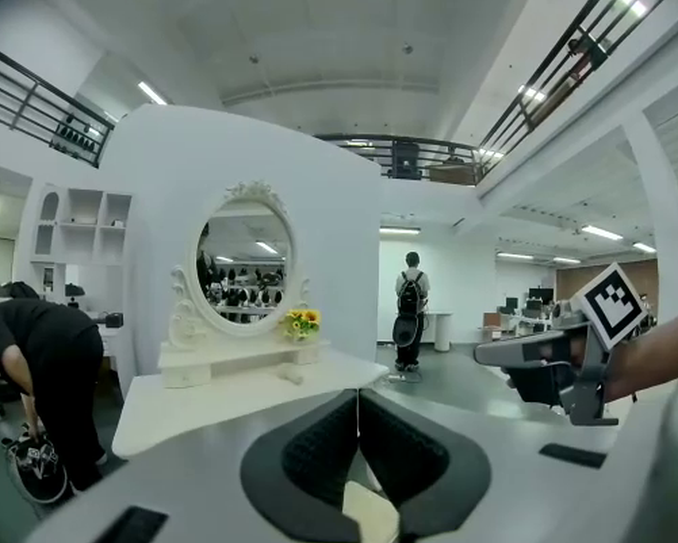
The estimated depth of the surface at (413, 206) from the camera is 305.2 cm.
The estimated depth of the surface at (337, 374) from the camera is 79.2 cm.
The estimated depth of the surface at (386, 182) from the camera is 293.2 cm.
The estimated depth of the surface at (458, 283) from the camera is 376.5 cm.
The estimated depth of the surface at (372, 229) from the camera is 135.7 cm.
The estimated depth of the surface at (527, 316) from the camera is 436.3 cm.
